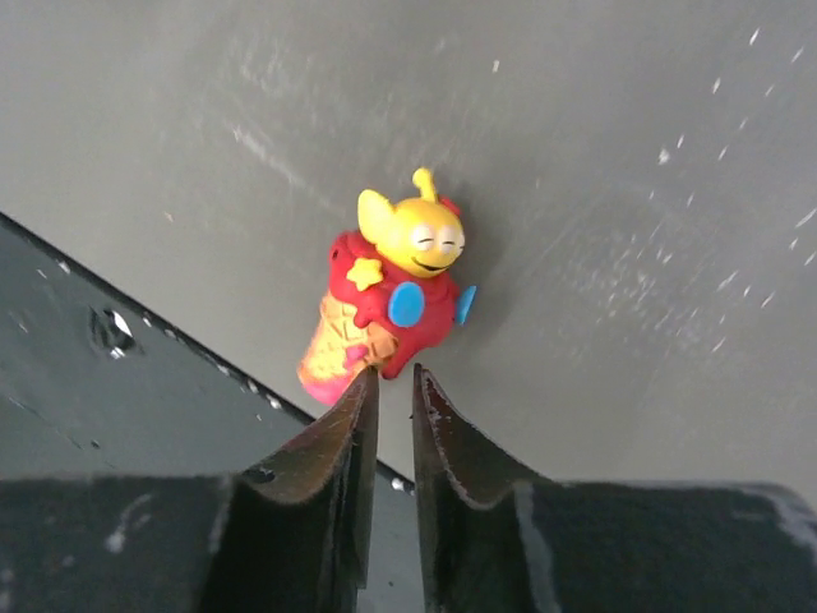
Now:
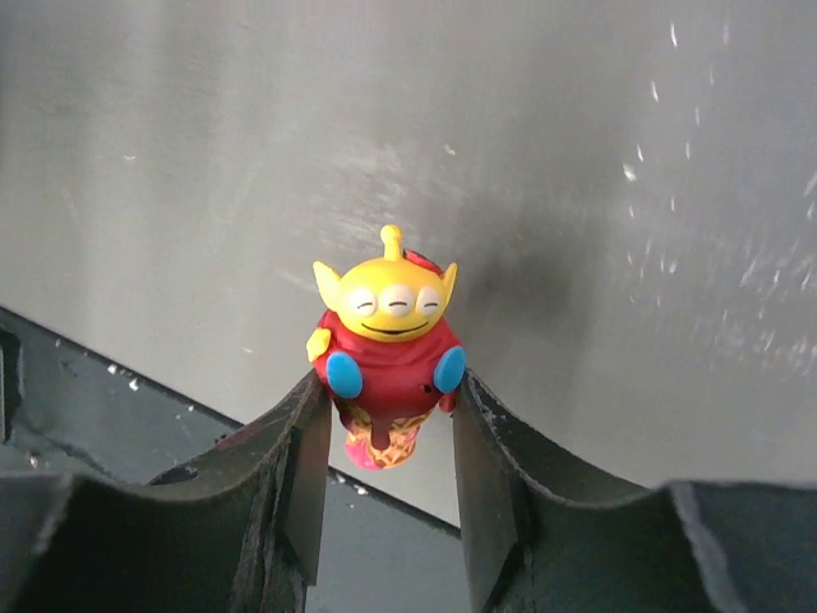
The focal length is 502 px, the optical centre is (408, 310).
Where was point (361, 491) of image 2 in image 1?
[275, 403]
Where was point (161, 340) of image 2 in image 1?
[37, 168]
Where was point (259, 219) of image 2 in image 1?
[233, 60]
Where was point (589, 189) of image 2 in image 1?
[624, 164]
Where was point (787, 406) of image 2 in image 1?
[709, 406]
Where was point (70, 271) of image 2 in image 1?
out of view
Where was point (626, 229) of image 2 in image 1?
[643, 214]
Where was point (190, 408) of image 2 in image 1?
[63, 265]
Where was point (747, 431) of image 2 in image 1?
[672, 419]
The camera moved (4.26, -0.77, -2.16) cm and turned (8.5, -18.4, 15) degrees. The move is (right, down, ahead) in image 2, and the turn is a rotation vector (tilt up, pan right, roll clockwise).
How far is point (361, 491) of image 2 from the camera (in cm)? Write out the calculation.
In image 1: (275, 403)
Lens distortion: small
With the camera's turn undone = (275, 403) rotated by (-8.5, 18.4, -15) degrees = (475, 490)
Shift in x = 475 − 361 = 114 px
Pixels from centre = 475 − 408 = 67 px
Depth = (focal length × move right − pixels from centre × move ahead) / shift = (502 × 4.26 − 67 × (-2.16)) / 114 = (2138.52 − (-144.72)) / 114 = 2283.24 / 114 = 20.0 cm
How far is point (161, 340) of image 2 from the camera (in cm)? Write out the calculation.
In image 1: (37, 168)
Lens distortion: small
With the camera's turn undone = (37, 168) rotated by (-8.5, 18.4, -15) degrees = (237, 325)
Shift in x = 237 − 161 = 76 px
Pixels from centre = 237 − 408 = -171 px
Depth = (focal length × move right − pixels from centre × move ahead) / shift = (502 × 4.26 − (-171) × (-2.16)) / 76 = (2138.52 − 369.36) / 76 = 1769.16 / 76 = 23.3 cm
